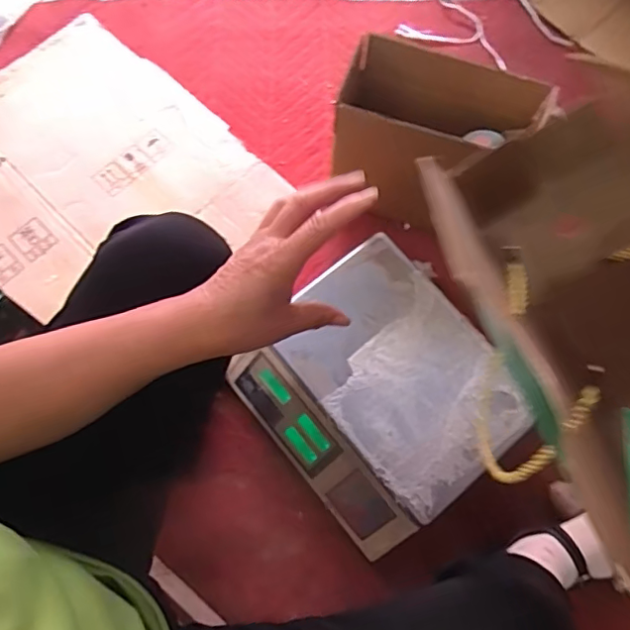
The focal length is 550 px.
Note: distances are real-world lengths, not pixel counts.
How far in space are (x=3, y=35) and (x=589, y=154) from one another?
1.10 meters

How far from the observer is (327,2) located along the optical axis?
1097mm

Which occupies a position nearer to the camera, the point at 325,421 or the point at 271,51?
the point at 325,421

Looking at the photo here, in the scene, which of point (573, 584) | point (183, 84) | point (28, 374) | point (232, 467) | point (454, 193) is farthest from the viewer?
point (183, 84)

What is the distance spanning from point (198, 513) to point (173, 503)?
0.123 feet

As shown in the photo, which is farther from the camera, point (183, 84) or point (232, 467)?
point (183, 84)

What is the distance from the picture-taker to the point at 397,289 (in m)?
0.76

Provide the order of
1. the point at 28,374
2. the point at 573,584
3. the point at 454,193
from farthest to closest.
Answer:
the point at 573,584 > the point at 454,193 > the point at 28,374

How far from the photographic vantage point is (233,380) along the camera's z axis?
80.0cm

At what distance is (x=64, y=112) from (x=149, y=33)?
0.23 metres

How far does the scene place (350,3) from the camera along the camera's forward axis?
43.89 inches

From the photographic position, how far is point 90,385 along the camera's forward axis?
1.225 ft

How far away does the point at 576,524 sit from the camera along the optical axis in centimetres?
68.5

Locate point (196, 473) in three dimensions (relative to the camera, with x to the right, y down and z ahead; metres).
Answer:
(-0.171, 0.230, 0.795)

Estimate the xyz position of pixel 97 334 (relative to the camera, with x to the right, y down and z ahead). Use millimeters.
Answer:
(-148, 13, 375)

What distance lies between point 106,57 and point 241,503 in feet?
2.75

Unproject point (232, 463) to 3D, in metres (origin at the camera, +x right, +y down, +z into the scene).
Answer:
(-0.120, 0.215, 0.798)

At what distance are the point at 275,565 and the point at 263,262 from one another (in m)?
0.52

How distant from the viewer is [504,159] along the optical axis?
1.488 feet

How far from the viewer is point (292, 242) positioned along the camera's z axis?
36.6cm

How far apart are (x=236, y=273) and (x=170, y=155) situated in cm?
66.5

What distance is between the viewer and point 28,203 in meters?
0.92

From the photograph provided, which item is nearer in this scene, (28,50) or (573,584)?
(573,584)
